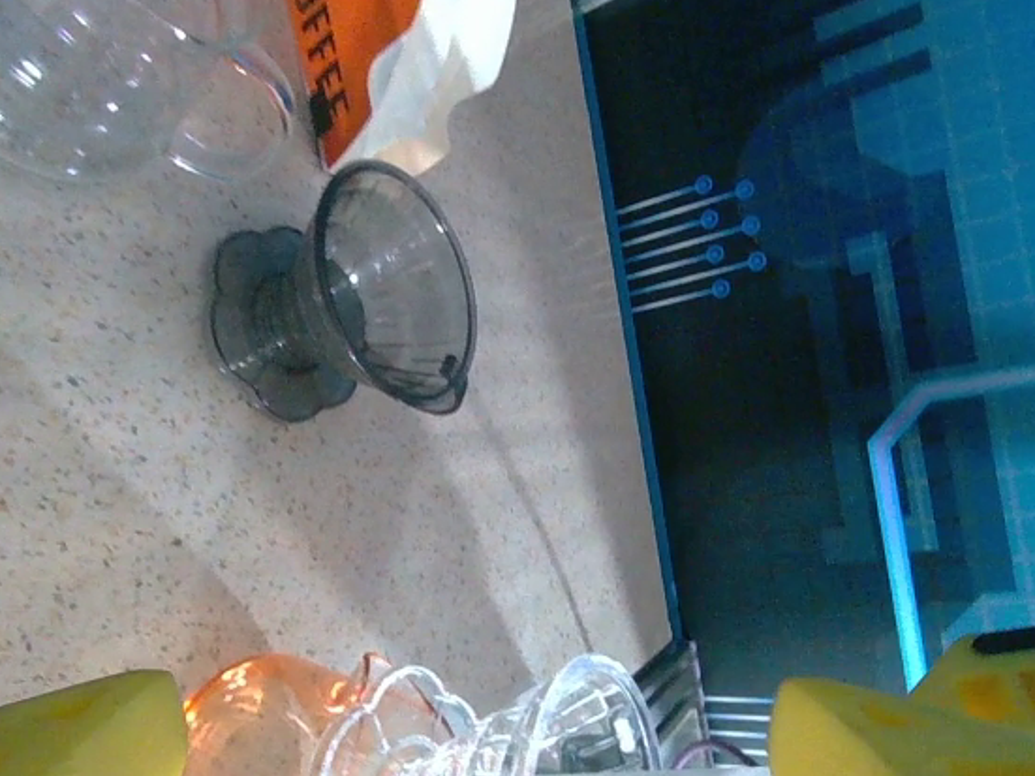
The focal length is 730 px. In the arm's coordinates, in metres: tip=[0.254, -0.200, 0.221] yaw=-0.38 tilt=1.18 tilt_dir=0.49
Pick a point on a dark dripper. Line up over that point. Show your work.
Dark dripper: at (355, 297)
Going straight down, the gripper lands: left of the picture
Gap right in the picture ≈ 0.152 m
Gap up in the picture ≈ 0.181 m
Picture right, in the arm's axes = (cos(yaw), sin(yaw)) = (cos(-0.38), sin(-0.38)) = (0.929, -0.371)
Picture up, in the arm's axes = (-sin(yaw), cos(yaw)) = (0.371, 0.929)
Move = gap right × picture right + gap up × picture up = 0.152 × (0.929, -0.371) + 0.181 × (0.371, 0.929) = (0.208, 0.112) m
New position = tip + move = (0.254, -0.200) + (0.208, 0.112) = (0.462, -0.088) m
Length of the move = √(0.208² + 0.112²) = 0.236 m
Lined up to begin with (within 0.02 m)? 0.236 ≥ 0.02, so no
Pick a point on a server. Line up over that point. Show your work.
Server: at (248, 765)
Going straight down, the gripper lands: left of the picture
Gap right in the picture ≈ 0.143 m
Gap up in the picture ≈ -0.032 m
Picture right, in the arm's axes = (cos(yaw), sin(yaw)) = (cos(-0.38), sin(-0.38)) = (0.929, -0.371)
Picture up, in the arm's axes = (-sin(yaw), cos(yaw)) = (0.371, 0.929)
Move = gap right × picture right + gap up × picture up = 0.143 × (0.929, -0.371) + (-0.032) × (0.371, 0.929) = (0.121, -0.083) m
New position = tip + move = (0.254, -0.200) + (0.121, -0.083) = (0.375, -0.283) m
Length of the move = √(0.121² + (-0.083)²) = 0.147 m
Lined up to begin with (within 0.02 m)? 0.147 ≥ 0.02, so no
